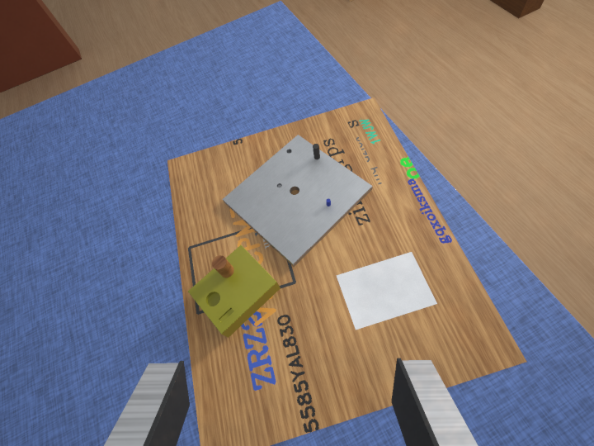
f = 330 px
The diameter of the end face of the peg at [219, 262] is 1.5 centimeters.
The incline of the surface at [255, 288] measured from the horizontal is 0 deg.
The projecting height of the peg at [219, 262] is 2.7 centimeters.
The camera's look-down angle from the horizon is 62 deg.
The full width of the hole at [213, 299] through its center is 1.6 centimeters.
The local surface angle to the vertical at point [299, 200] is 90 deg.
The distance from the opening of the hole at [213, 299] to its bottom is 0.6 centimeters.
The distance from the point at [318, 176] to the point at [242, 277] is 16.1 centimeters.
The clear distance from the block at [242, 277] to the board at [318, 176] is 2.6 centimeters.
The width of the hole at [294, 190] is 1.3 centimeters.
